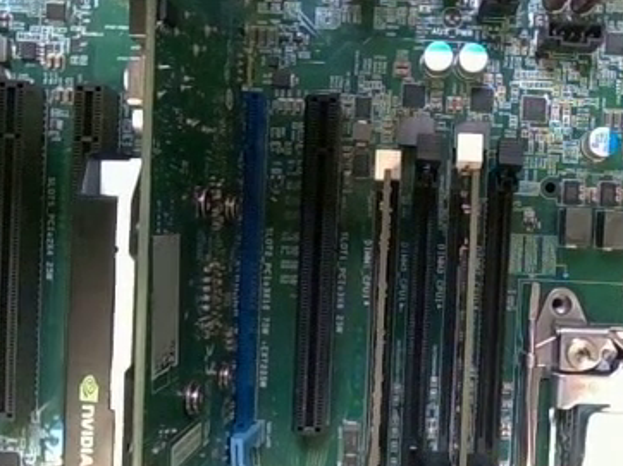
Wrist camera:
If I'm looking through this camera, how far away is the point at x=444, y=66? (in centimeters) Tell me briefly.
It's roughly 17.8 cm from the lens.

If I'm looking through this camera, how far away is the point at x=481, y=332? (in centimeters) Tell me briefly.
It's roughly 18.1 cm from the lens.

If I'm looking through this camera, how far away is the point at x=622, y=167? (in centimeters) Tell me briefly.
It's roughly 17.9 cm from the lens.

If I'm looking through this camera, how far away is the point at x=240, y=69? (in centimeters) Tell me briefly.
It's roughly 17.3 cm from the lens.

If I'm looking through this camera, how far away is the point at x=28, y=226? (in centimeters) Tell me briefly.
It's roughly 19.4 cm from the lens.

